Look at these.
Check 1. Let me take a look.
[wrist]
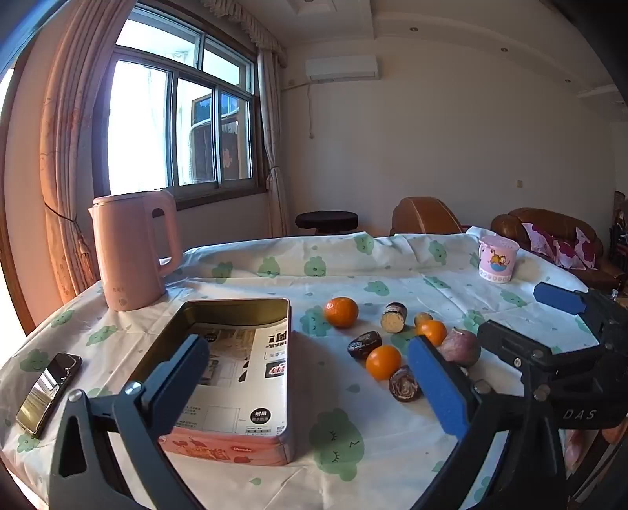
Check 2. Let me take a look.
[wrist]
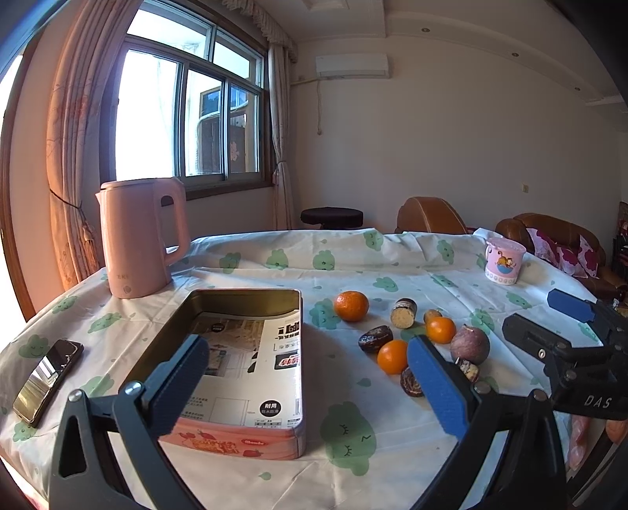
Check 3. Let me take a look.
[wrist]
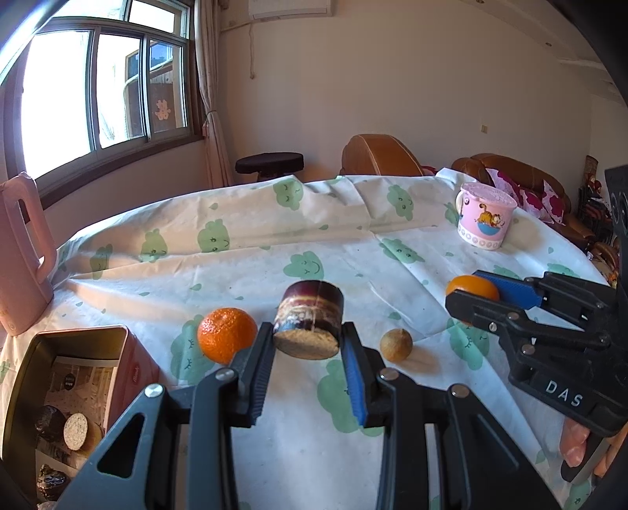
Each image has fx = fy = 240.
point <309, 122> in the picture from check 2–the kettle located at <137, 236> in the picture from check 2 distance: 100.3 inches
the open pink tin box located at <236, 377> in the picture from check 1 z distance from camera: 9.1 inches
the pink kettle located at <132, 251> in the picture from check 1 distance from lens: 13.7 inches
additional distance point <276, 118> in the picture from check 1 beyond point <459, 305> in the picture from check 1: 69.6 inches
